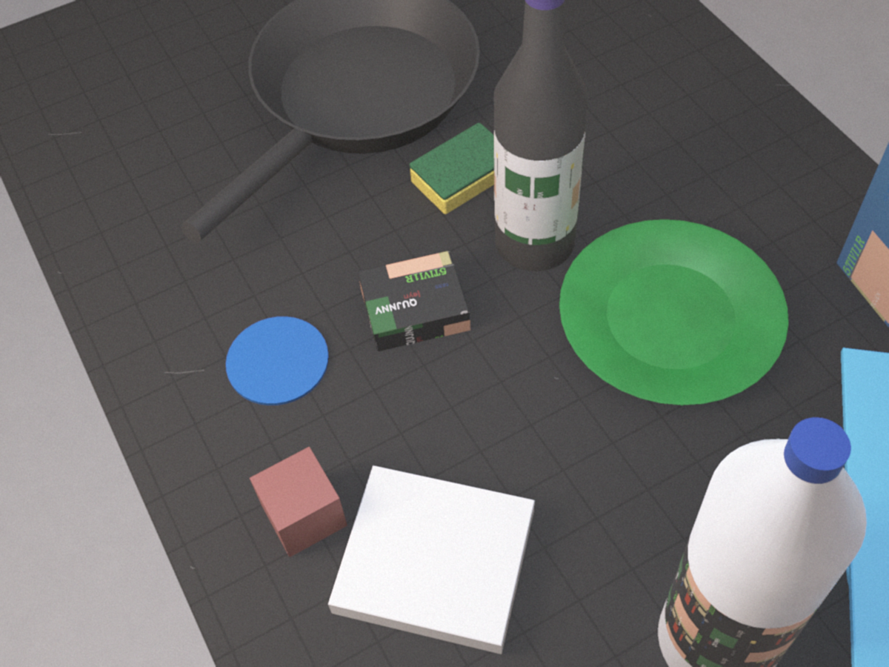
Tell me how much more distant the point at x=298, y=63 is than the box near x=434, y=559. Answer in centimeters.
around 34.0cm
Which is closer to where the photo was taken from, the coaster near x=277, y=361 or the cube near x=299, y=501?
the cube
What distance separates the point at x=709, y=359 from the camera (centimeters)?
around 93.0cm
